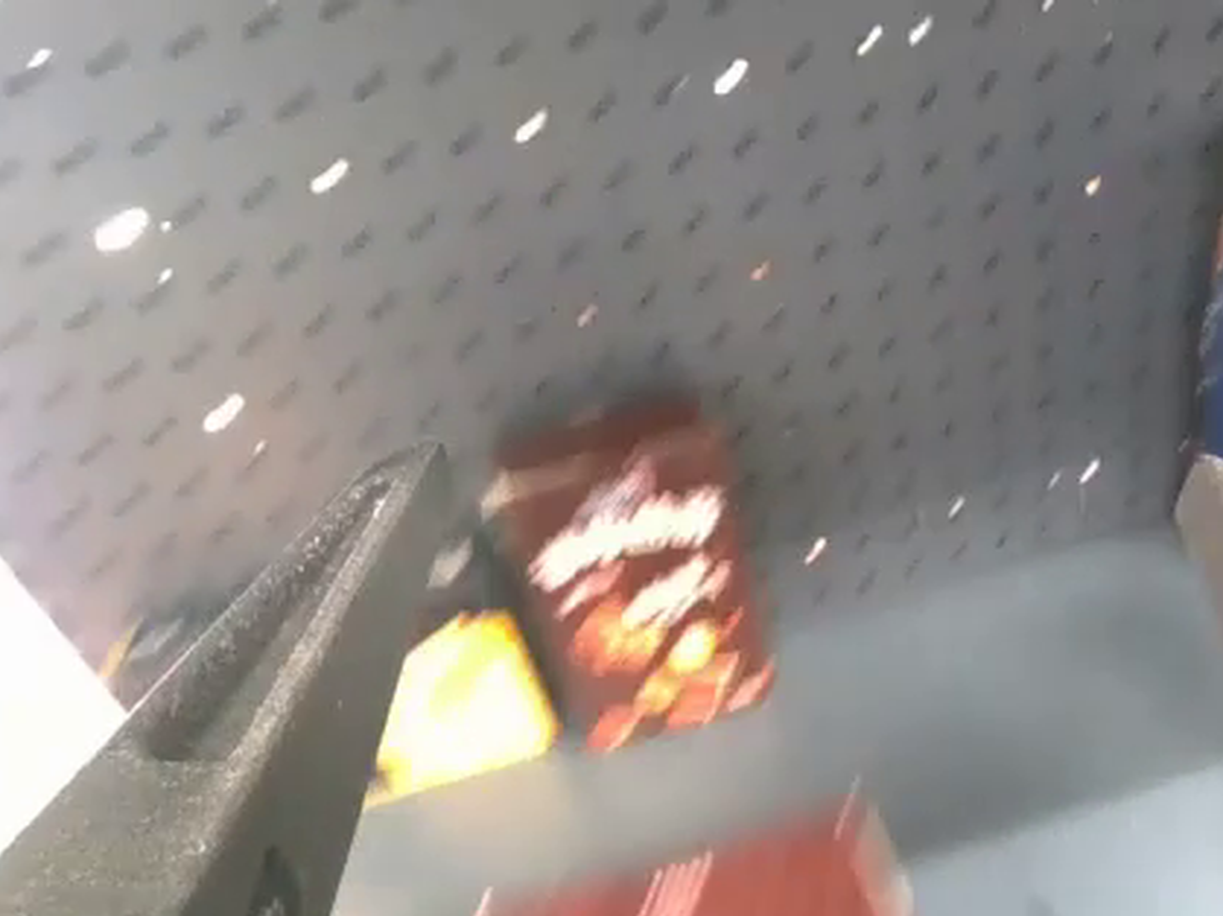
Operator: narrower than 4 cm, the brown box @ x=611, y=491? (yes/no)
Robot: No.
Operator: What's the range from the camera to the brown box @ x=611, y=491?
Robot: Around 36.0 cm.
